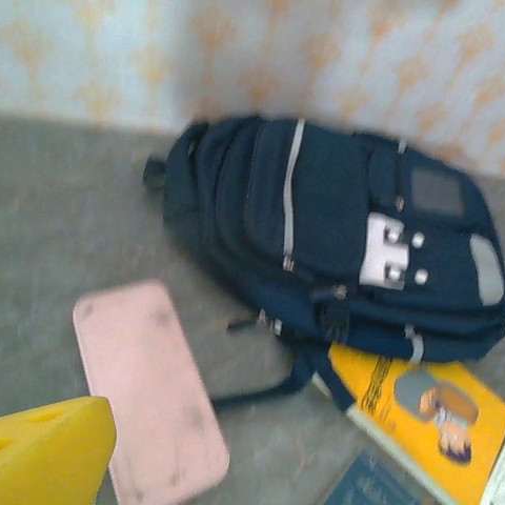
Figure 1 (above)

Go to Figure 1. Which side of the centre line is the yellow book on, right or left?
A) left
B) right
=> B) right
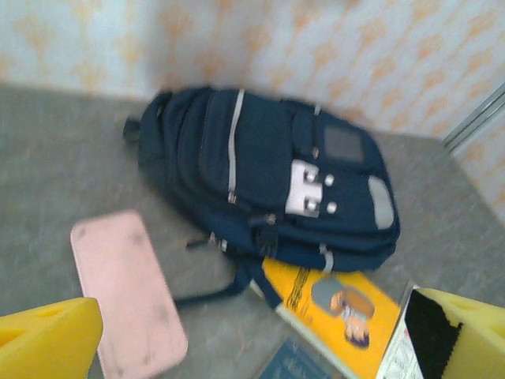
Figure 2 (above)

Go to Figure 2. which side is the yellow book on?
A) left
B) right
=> B) right
